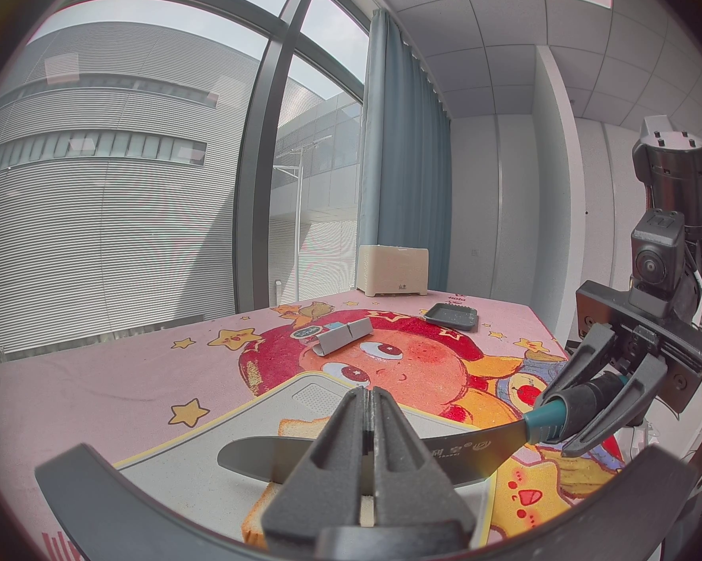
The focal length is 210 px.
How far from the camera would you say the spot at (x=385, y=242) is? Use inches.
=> About 42.2 in from the camera.
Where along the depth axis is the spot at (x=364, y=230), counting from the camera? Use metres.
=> Roughly 1.078 m.
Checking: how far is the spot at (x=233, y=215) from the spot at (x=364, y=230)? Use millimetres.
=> The distance is about 634 mm.
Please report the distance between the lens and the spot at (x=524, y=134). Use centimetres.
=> Roughly 174.7 cm.
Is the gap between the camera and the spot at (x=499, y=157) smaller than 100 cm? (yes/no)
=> No.
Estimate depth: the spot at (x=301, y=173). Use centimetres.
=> 97.4 cm, roughly.
